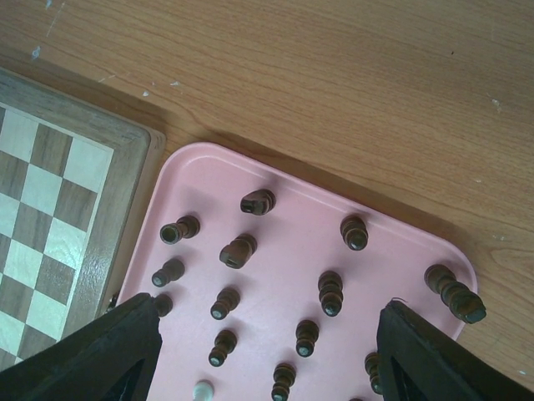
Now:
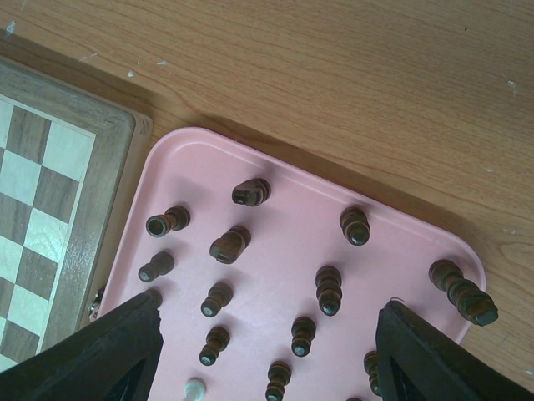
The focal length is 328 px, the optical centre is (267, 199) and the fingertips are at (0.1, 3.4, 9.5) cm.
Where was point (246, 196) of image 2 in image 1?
[253, 205]
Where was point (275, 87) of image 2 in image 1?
[279, 105]
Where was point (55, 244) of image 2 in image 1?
[73, 251]
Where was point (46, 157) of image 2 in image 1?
[67, 170]
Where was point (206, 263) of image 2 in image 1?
[215, 269]
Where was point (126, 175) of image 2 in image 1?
[141, 187]
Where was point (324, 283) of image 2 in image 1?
[326, 287]
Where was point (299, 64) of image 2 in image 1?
[301, 85]
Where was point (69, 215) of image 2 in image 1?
[87, 224]
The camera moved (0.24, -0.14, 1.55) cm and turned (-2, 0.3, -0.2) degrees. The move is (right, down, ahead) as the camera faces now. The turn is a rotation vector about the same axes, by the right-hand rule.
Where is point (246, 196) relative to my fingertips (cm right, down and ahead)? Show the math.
In image 1: (253, 205)
Lens distortion: small
Corrected for the turn = (253, 205) rotated by (2, -0.3, 0.2) degrees = (251, 193)
Shift in x = 251 − 246 = 5 px, too small to triangulate
Estimated depth ≈ 17.7 cm
Right of the camera = (x − centre x) × depth / focal length = (246 − 267) × 17.7 / 328 = -1.1 cm
Down from the camera = (y − centre y) × depth / focal length = (196 − 199) × 17.7 / 328 = -0.2 cm
Offset = (right, down, depth) − fingertips = (-1.1, -0.2, 17.7) − (0.1, 3.4, 9.5) = (-1.2, -3.6, 8.2) cm
Between the fingers? no
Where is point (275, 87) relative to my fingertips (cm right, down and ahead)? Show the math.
In image 1: (279, 105)
Lens distortion: small
Corrected for the turn = (279, 105) rotated by (2, -0.3, 0.2) degrees = (278, 93)
Shift in y = 93 − 87 = 6 px, too small to triangulate
Estimated depth ≈ 20.4 cm
Right of the camera = (x − centre x) × depth / focal length = (275 − 267) × 20.4 / 328 = 0.5 cm
Down from the camera = (y − centre y) × depth / focal length = (87 − 199) × 20.4 / 328 = -7.0 cm
Offset = (right, down, depth) − fingertips = (0.5, -7.0, 20.4) − (0.1, 3.4, 9.5) = (0.4, -10.4, 10.9) cm
Between the fingers? no
